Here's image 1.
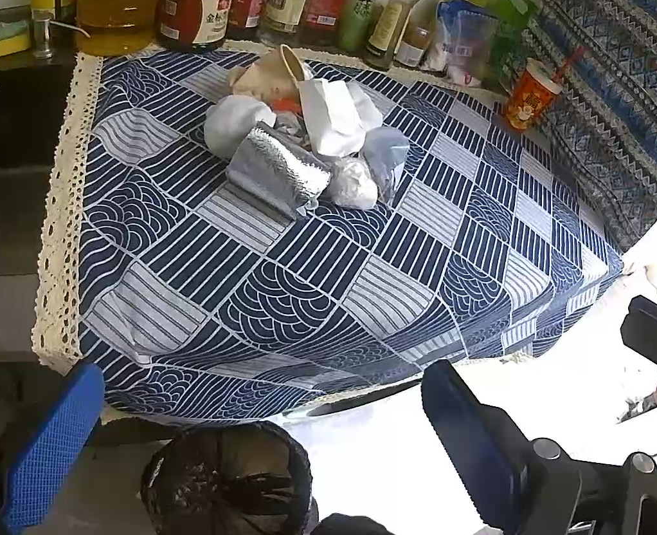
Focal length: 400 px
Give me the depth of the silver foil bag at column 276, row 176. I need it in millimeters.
~325 millimetres.
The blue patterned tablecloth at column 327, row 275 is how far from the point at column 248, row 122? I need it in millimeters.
~155 millimetres.
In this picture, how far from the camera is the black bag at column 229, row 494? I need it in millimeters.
~610 millimetres.
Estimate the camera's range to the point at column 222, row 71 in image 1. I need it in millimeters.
~465 millimetres.
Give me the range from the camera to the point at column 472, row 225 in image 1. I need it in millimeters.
~464 millimetres.
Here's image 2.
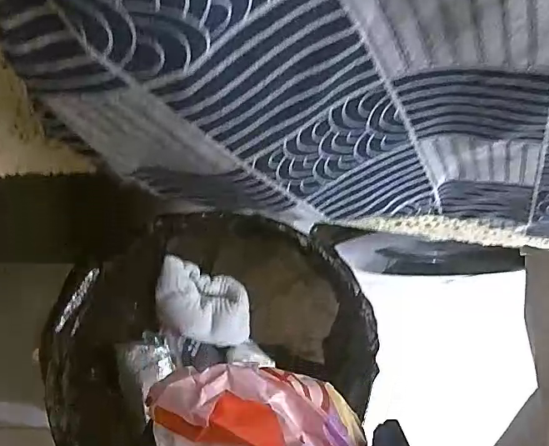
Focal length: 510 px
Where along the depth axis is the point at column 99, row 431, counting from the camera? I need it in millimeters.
~328 millimetres.
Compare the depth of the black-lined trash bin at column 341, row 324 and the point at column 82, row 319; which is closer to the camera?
The point at column 82, row 319.
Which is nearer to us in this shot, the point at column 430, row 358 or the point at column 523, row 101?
The point at column 523, row 101.
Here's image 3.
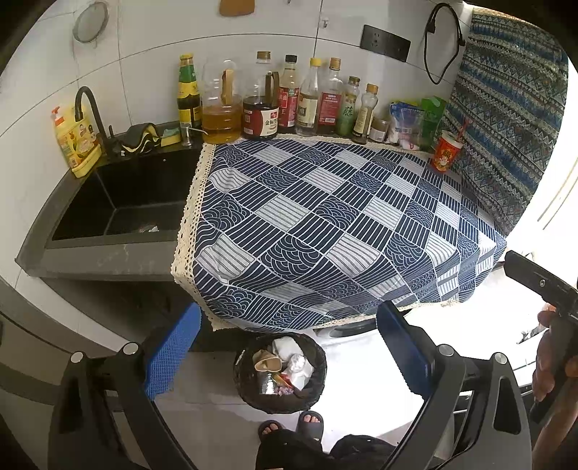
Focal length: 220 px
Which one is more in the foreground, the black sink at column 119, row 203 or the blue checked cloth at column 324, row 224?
The blue checked cloth.
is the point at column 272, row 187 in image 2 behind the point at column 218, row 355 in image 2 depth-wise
Nope.
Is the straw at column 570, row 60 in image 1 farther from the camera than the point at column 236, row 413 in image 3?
Nope.
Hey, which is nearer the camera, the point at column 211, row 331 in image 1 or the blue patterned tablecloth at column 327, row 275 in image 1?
The point at column 211, row 331 in image 1.
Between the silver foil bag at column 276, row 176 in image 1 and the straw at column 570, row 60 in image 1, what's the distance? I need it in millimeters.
~695 millimetres.
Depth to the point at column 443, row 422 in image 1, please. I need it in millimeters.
~105 millimetres.
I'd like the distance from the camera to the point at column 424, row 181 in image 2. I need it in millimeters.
~325 millimetres.
